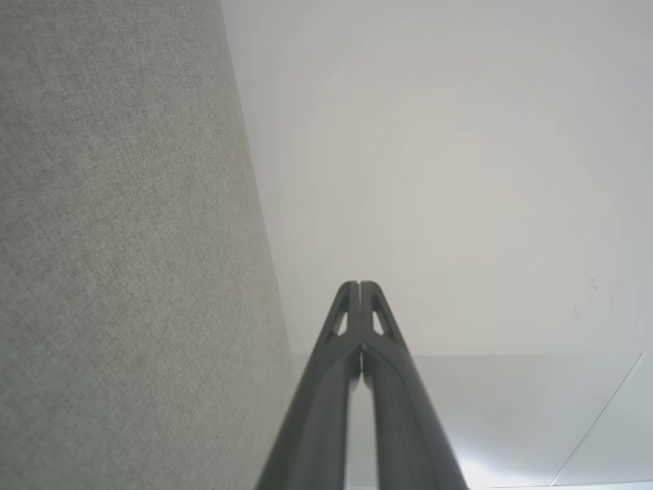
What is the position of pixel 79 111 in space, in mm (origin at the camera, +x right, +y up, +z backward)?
(-116, 63, -164)

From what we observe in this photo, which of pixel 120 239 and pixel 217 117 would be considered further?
pixel 217 117

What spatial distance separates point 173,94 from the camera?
23.9cm

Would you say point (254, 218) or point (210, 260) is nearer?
point (210, 260)

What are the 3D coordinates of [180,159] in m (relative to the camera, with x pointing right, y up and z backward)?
(-0.102, 0.061, -0.244)

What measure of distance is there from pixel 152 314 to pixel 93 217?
0.229 ft

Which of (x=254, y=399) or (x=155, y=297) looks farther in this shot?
(x=254, y=399)

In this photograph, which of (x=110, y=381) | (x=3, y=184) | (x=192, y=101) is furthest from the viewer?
(x=192, y=101)

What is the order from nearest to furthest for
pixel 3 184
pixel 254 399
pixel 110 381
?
pixel 3 184 < pixel 110 381 < pixel 254 399

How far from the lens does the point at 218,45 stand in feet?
1.024

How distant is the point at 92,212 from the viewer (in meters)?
0.173

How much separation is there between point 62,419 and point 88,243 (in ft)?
0.264

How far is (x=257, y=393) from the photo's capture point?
39.7 centimetres

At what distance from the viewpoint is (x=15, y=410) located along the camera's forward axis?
140mm

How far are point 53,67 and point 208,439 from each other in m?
0.272

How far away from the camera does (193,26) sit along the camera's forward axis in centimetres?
26.7

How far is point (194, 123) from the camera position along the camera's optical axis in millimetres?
265

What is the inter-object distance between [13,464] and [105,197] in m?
0.120

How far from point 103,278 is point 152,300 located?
0.129ft

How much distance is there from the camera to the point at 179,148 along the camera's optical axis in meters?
0.245

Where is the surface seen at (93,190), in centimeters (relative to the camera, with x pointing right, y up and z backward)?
(-11.4, 2.7, -17.4)

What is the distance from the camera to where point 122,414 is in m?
0.193

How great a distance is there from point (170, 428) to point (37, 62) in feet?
0.716
